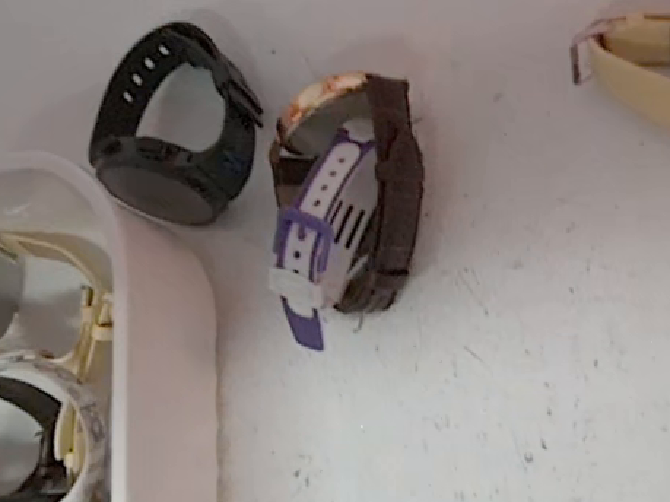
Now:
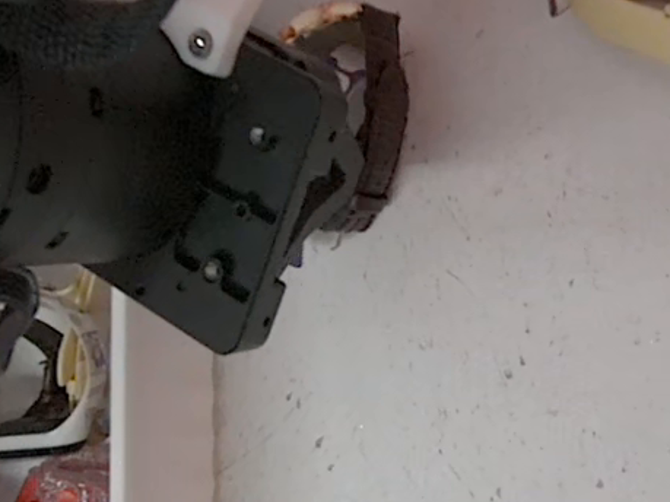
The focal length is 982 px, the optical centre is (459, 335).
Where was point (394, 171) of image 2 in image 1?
[412, 245]
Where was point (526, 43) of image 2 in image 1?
[547, 111]
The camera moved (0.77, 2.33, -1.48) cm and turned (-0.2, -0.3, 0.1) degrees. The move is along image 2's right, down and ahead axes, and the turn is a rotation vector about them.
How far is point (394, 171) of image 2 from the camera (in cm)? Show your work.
In image 1: (412, 245)
Lens distortion: small, but non-square pixels can throw off triangulation
Depth ≈ 34.1 cm
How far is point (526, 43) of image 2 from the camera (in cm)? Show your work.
In image 1: (547, 111)
Lens distortion: small, but non-square pixels can throw off triangulation
Depth ≈ 34.0 cm
